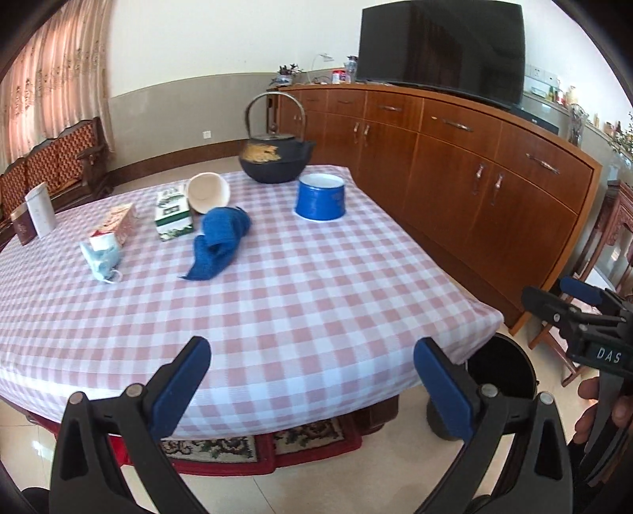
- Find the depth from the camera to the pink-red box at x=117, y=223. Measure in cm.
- 28.5cm
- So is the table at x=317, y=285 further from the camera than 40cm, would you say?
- no
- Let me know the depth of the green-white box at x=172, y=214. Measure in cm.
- 29.2cm
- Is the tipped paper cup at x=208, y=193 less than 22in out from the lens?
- yes
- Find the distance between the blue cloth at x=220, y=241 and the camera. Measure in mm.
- 248mm
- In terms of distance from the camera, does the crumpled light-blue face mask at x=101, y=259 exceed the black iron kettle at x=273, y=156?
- no
